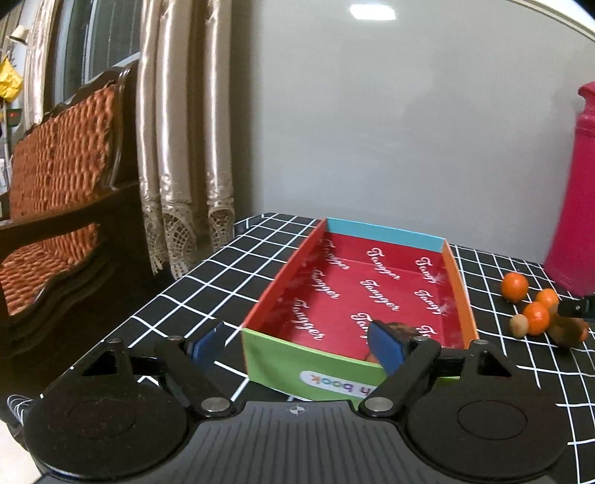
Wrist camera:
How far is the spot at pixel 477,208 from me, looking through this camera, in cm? 44.9 centimetres
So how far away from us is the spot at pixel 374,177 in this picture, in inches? 20.2 inches
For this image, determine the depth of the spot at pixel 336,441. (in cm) 4.9 centimetres
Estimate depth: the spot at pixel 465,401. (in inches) 2.1 inches
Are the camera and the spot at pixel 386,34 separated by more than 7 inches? Yes
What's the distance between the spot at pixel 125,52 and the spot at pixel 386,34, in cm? 124.1 centimetres
